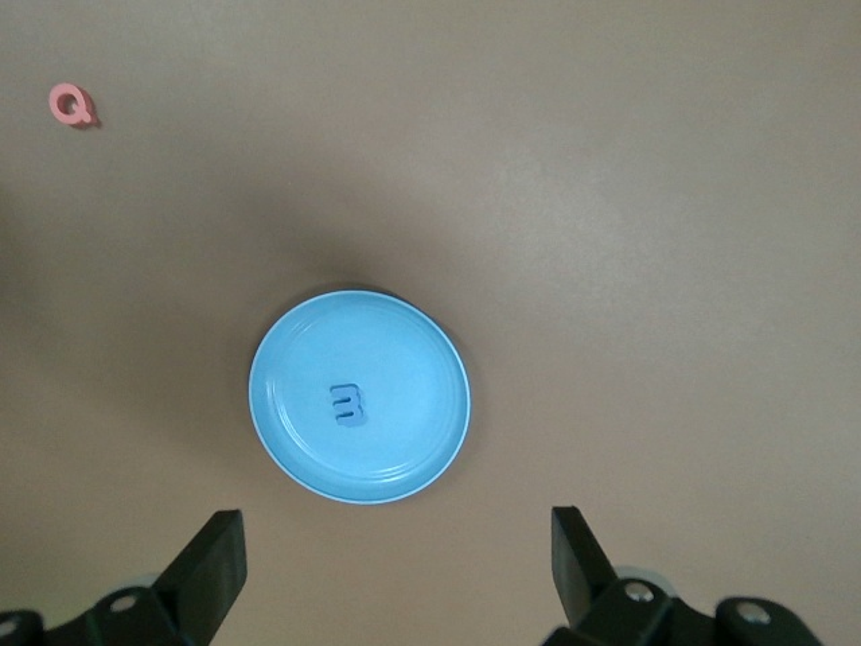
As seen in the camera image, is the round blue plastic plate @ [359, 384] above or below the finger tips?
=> above
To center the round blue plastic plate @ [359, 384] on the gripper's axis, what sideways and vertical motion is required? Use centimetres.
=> left: 5.3, down: 2.9
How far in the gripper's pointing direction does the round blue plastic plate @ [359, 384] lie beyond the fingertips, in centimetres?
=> 30.6
